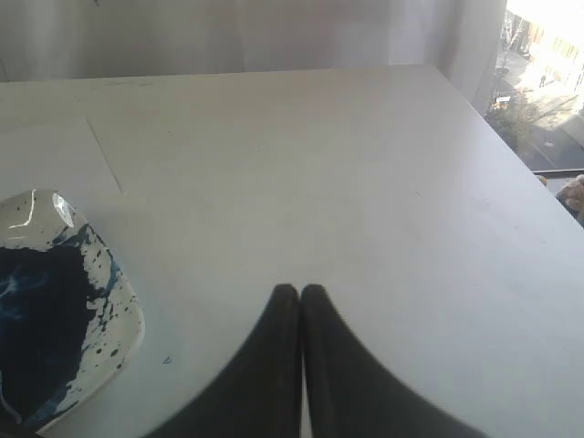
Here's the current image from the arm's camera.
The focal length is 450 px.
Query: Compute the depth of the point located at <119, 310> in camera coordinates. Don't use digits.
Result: thirty-one centimetres
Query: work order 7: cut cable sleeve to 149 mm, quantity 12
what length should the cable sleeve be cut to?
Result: 149 mm
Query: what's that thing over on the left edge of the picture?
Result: it's a rounded white object with a dark blue, smeared-looking middle, like a dish or bowl.
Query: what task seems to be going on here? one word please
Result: unclear
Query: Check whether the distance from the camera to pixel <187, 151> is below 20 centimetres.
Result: no
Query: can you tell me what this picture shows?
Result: a pale tabletop with a white and dark blue rounded item on one side, and a dark two-pronged gripper reaching in from the bottom.
